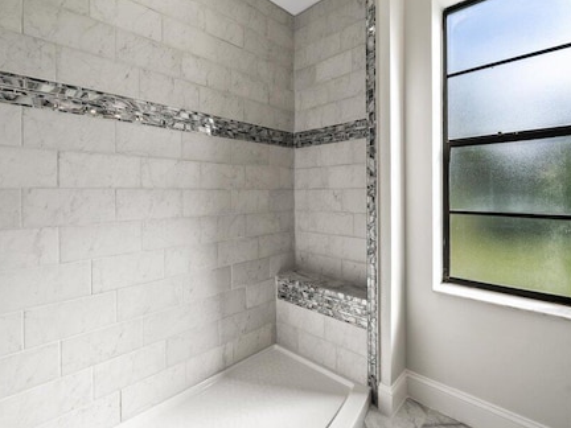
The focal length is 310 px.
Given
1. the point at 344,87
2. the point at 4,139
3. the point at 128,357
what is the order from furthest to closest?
1. the point at 344,87
2. the point at 128,357
3. the point at 4,139

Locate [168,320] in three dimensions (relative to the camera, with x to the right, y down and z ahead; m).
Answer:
(-0.67, 0.61, 1.91)

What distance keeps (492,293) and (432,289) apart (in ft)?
0.98

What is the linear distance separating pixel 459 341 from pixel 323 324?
0.83 metres

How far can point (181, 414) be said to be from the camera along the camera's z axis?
1853 mm

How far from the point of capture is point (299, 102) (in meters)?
2.55

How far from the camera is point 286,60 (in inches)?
98.8

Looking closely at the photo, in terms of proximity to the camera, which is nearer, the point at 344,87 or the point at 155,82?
the point at 155,82

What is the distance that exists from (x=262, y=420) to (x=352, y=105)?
2049 mm

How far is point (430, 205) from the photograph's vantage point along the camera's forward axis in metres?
1.79

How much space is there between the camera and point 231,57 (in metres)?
2.15

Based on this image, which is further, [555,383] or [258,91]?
[258,91]

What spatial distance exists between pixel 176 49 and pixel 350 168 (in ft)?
4.47

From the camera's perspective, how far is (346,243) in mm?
2310

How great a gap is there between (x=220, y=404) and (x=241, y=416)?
168 millimetres

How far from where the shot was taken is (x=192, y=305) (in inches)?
79.6

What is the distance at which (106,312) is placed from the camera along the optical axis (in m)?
1.67

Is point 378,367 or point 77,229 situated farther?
point 378,367

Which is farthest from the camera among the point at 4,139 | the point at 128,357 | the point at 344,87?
the point at 344,87

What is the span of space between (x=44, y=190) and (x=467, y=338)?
2232mm

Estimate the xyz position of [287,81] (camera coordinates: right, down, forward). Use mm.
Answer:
(28, -1104, 2526)

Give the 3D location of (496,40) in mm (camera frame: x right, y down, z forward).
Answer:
(1172, -964, 1613)

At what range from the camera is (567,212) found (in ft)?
4.69
